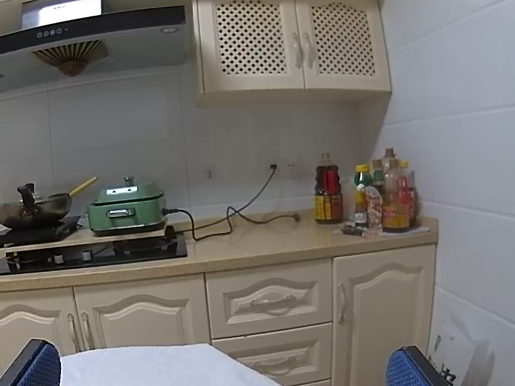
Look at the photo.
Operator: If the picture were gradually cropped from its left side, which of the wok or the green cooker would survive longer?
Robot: the green cooker
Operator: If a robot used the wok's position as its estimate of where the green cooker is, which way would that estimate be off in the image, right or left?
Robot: left
